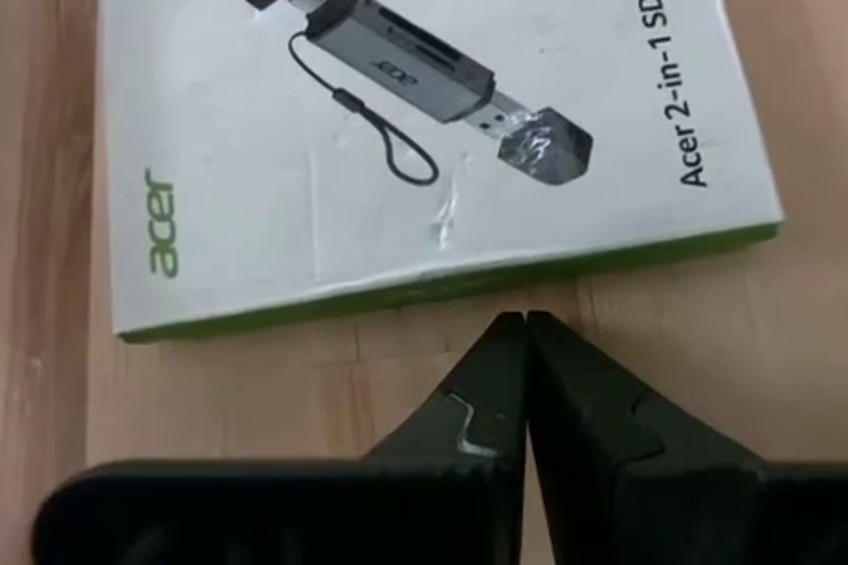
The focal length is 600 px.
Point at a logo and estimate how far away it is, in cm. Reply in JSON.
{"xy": [158, 199], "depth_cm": 10.3}
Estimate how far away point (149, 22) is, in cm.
11.0
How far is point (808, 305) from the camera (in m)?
0.108
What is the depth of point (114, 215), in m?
0.103
